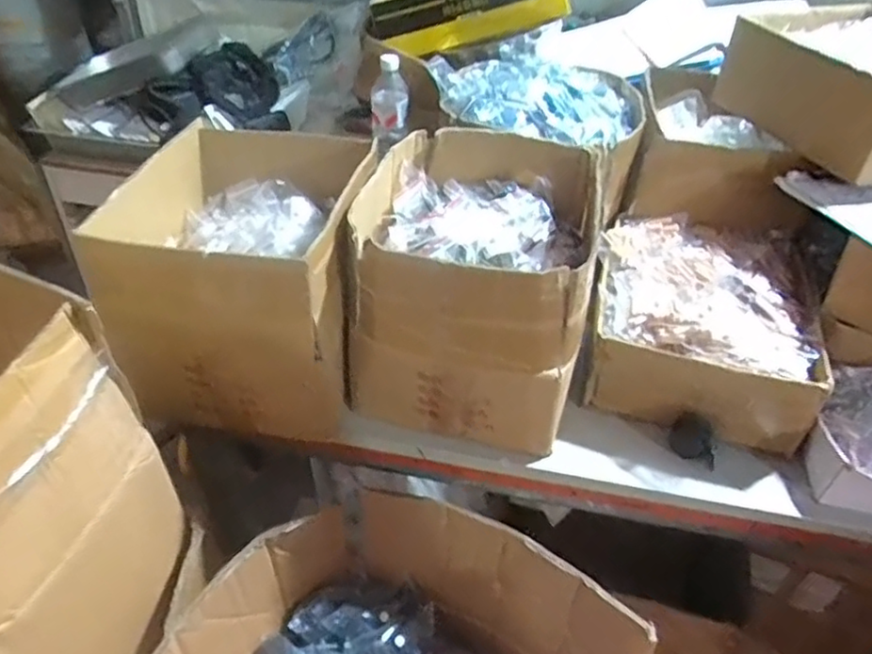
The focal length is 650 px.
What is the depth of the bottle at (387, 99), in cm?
124.1
